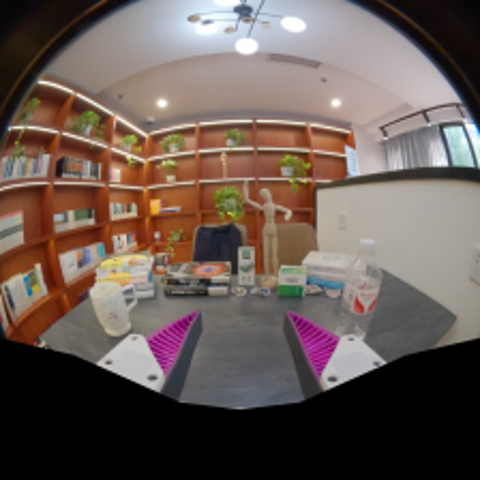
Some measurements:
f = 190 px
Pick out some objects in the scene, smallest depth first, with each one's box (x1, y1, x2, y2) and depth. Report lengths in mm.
- clear plastic bottle: [336, 238, 381, 341], 243 mm
- green and white box: [276, 266, 306, 296], 537 mm
- wooden mannequin figure: [244, 180, 291, 289], 586 mm
- green and white box: [238, 246, 255, 285], 620 mm
- book: [163, 261, 231, 285], 646 mm
- dark blue jacket: [193, 225, 242, 274], 1227 mm
- beige chair: [276, 223, 319, 266], 1230 mm
- green potted plant: [120, 135, 137, 152], 1855 mm
- green potted plant: [159, 133, 186, 152], 2213 mm
- green potted plant: [225, 129, 244, 148], 2249 mm
- green potted plant: [281, 154, 311, 193], 2250 mm
- green potted plant: [156, 159, 178, 182], 2347 mm
- green potted plant: [214, 186, 244, 223], 2364 mm
- wooden bookshelf: [0, 79, 356, 343], 2415 mm
- green potted plant: [165, 227, 186, 257], 2570 mm

